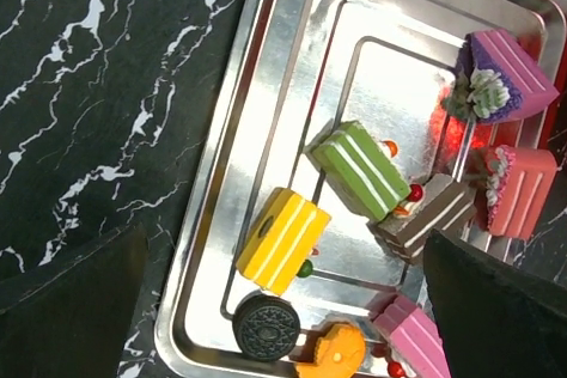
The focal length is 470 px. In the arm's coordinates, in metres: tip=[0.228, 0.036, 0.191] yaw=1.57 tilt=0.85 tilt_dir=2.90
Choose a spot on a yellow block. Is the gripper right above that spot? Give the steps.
Yellow block: at (285, 236)
Going straight down, the gripper lands at: (219, 187)
Offset right in the picture ≈ 0.039 m
Offset up in the picture ≈ -0.030 m
Picture right, in the arm's axes = (cos(yaw), sin(yaw)) = (cos(1.57), sin(1.57)) = (0.001, 1.000)
Picture up, in the arm's axes = (-sin(yaw), cos(yaw)) = (-1.000, 0.001)
Move = offset right * picture right + offset up * picture up = 0.039 * (0.001, 1.000) + (-0.030) * (-1.000, 0.001) = (0.030, 0.039) m
Target = tip + move = (0.228, 0.036) + (0.030, 0.039) = (0.258, 0.075) m
Length of the move = sqrt(0.030^2 + 0.039^2) = 0.049 m
Lined up (within 0.02 m)? 0.049 >= 0.02, so no
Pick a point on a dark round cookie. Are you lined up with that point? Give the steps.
Dark round cookie: at (266, 323)
Going straight down, the gripper lands at: (219, 187)
Offset right in the picture ≈ 0.029 m
Offset up in the picture ≈ -0.092 m
Picture right, in the arm's axes = (cos(yaw), sin(yaw)) = (cos(1.57), sin(1.57)) = (0.001, 1.000)
Picture up, in the arm's axes = (-sin(yaw), cos(yaw)) = (-1.000, 0.001)
Move = offset right * picture right + offset up * picture up = 0.029 * (0.001, 1.000) + (-0.092) * (-1.000, 0.001) = (0.092, 0.029) m
Target = tip + move = (0.228, 0.036) + (0.092, 0.029) = (0.320, 0.065) m
Length of the move = sqrt(0.092^2 + 0.029^2) = 0.096 m
Lined up (within 0.02 m)? 0.096 >= 0.02, so no
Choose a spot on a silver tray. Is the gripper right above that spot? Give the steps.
Silver tray: at (364, 2)
Going straight down, the gripper lands at: (219, 187)
Offset right in the picture ≈ 0.104 m
Offset up in the picture ≈ 0.132 m
Picture right, in the arm's axes = (cos(yaw), sin(yaw)) = (cos(1.57), sin(1.57)) = (0.001, 1.000)
Picture up, in the arm's axes = (-sin(yaw), cos(yaw)) = (-1.000, 0.001)
Move = offset right * picture right + offset up * picture up = 0.104 * (0.001, 1.000) + 0.132 * (-1.000, 0.001) = (-0.132, 0.104) m
Target = tip + move = (0.228, 0.036) + (-0.132, 0.104) = (0.096, 0.140) m
Length of the move = sqrt((-0.132)^2 + 0.104^2) = 0.168 m
Lined up (within 0.02 m)? 0.168 >= 0.02, so no
